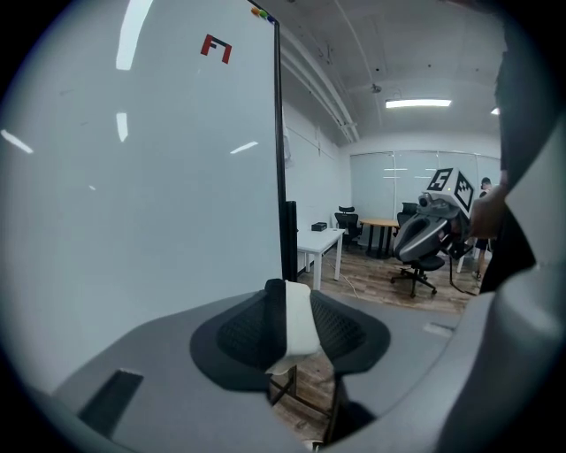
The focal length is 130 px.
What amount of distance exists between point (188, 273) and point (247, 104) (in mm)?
244

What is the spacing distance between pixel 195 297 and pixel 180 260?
0.162ft

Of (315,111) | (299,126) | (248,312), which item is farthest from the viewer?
(315,111)

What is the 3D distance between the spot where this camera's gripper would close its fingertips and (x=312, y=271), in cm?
225.1

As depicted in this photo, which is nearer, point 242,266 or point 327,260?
point 242,266

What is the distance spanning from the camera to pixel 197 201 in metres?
0.128

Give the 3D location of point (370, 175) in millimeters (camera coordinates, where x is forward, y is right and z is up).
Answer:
(2893, 2135, 1271)

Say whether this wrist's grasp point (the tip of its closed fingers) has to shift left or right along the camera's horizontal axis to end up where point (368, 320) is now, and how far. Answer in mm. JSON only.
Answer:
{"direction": "right", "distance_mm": 36}

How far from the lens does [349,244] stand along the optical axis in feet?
10.555

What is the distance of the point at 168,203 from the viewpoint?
10.5cm

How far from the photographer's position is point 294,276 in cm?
28.2

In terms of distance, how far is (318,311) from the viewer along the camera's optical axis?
93 millimetres

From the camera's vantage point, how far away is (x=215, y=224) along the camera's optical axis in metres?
0.147

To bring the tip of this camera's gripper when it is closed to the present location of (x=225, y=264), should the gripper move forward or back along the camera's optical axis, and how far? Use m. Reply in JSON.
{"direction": "forward", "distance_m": 0.050}

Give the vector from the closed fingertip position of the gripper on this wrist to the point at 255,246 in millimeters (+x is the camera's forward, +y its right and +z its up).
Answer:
(90, -53, 23)

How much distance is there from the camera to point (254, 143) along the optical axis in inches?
7.07

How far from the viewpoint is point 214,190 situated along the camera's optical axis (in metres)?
0.143

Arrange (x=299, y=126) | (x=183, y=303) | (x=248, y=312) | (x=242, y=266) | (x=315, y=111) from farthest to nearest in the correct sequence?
(x=315, y=111) > (x=299, y=126) > (x=242, y=266) > (x=183, y=303) > (x=248, y=312)

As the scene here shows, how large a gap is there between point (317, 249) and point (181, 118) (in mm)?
1171

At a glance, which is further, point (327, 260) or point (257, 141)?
point (327, 260)

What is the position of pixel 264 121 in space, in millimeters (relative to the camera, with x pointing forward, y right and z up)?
(189, -33, 176)

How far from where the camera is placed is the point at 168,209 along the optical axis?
4.15 inches

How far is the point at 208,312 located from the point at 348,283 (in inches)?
83.32

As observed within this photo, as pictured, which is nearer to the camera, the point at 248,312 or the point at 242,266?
the point at 248,312

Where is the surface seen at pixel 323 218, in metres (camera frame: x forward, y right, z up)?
(2.515, 0.745, 0.144)

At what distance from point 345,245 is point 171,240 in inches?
137.87

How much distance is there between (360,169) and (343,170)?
17.14 inches
